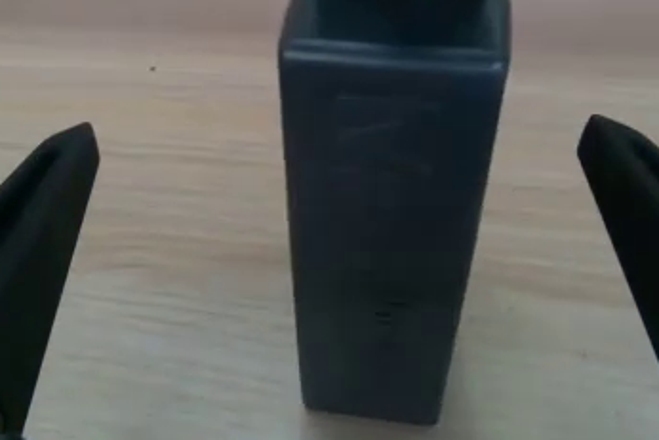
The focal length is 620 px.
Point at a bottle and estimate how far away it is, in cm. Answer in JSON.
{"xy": [393, 206], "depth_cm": 11.3}
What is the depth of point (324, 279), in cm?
13.0
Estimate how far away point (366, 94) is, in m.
0.10
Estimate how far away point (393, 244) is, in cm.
11.9
